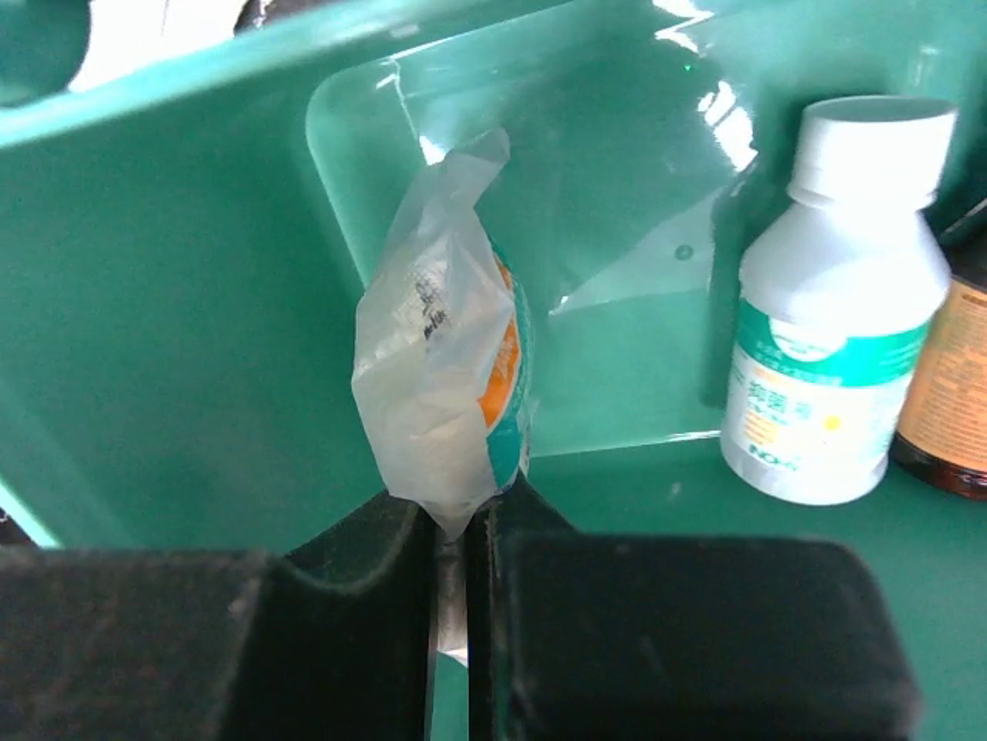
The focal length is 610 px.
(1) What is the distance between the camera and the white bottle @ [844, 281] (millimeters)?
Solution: 137 millimeters.
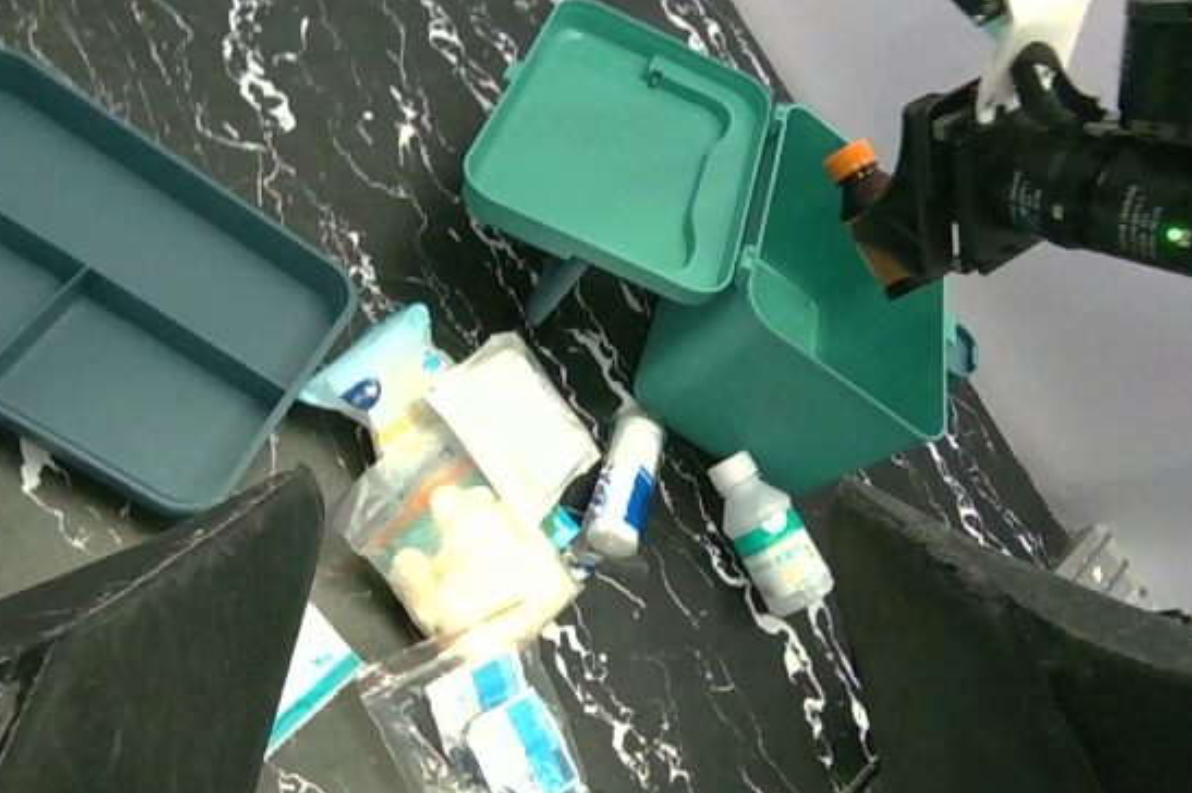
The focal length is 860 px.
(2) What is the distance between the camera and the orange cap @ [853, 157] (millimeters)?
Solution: 530 millimeters.
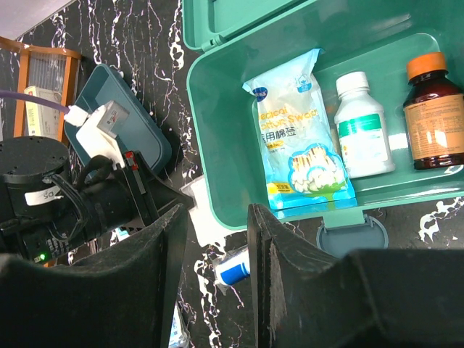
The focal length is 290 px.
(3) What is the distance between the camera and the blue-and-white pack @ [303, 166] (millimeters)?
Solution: 292 millimeters.
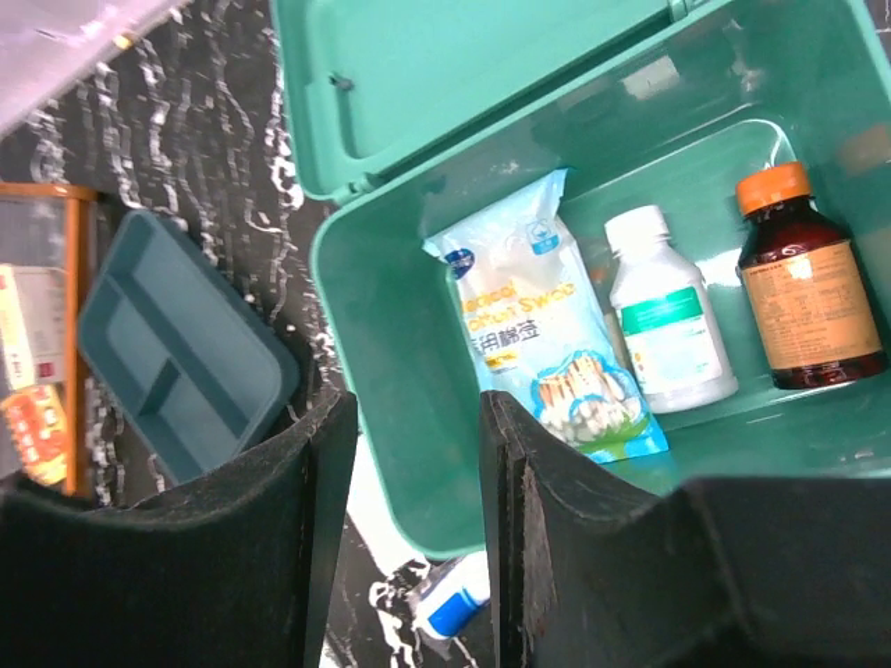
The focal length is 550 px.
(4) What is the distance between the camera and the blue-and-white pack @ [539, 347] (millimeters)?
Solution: 287 millimeters.
